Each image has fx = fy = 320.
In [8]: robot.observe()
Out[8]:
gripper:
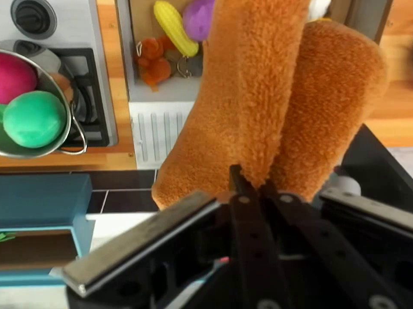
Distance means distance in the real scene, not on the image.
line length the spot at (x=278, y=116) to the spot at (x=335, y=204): 0.051 metres.
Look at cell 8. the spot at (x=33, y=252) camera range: 0.388 metres.
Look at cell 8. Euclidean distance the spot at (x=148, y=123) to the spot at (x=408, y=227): 0.389 metres.
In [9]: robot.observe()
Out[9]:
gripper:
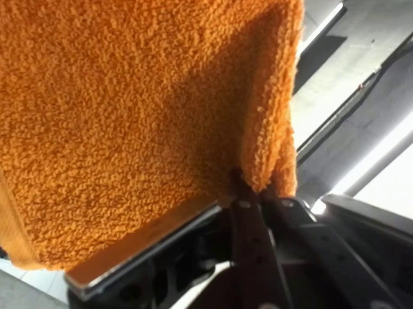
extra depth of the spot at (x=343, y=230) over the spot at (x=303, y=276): 0.028 metres.
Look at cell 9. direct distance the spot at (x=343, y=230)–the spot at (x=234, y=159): 0.064 metres.
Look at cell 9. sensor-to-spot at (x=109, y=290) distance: 0.082 metres.
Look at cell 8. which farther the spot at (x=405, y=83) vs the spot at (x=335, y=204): The spot at (x=405, y=83).
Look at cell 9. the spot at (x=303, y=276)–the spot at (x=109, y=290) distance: 0.053 metres.
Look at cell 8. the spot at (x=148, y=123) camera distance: 0.458 metres.
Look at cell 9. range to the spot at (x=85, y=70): 0.143 metres.
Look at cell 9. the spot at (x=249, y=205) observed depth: 0.122 metres.
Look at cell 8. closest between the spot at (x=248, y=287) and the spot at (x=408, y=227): The spot at (x=248, y=287).
